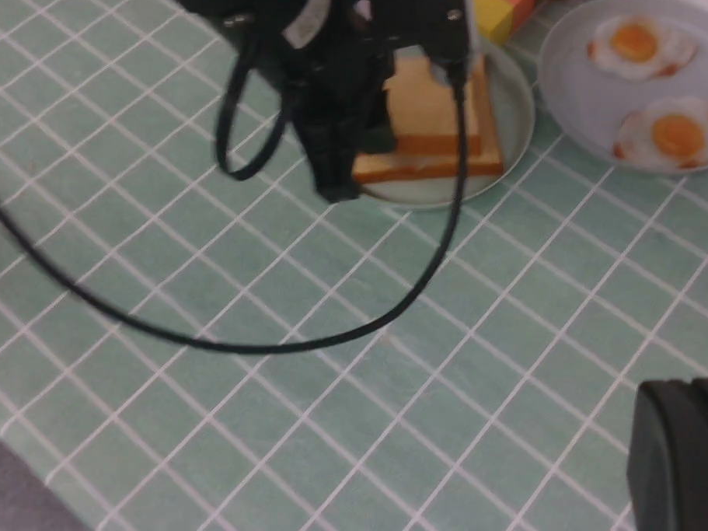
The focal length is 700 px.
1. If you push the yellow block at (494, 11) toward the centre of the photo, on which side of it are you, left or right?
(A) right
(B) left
A
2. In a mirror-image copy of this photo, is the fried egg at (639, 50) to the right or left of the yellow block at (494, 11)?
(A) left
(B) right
A
